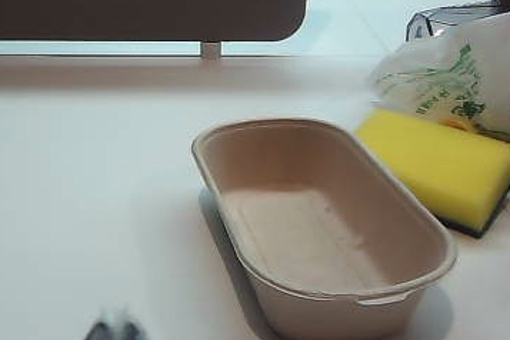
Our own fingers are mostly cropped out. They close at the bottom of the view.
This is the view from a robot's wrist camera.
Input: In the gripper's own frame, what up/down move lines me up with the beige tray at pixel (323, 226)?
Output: It's 9 in down in the gripper's frame.
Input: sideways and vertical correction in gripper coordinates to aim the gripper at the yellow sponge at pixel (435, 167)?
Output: Go 7 in right and 7 in down.
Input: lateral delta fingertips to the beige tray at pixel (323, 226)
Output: About 4 in right, I think.
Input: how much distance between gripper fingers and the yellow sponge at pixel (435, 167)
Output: 15 in from the fingertips.
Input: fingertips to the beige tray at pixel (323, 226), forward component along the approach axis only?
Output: Roughly 10 in.
